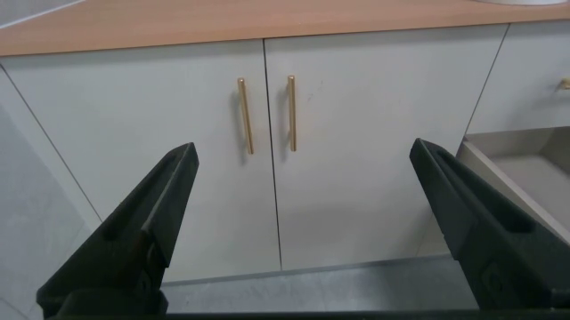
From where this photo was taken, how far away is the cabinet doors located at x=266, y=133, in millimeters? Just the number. 534
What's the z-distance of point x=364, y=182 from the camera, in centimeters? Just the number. 64.3
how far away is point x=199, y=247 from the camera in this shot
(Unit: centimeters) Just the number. 72.4
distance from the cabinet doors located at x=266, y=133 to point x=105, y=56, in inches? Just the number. 10.8
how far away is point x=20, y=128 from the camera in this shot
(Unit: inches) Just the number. 19.0
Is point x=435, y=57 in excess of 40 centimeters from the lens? Yes
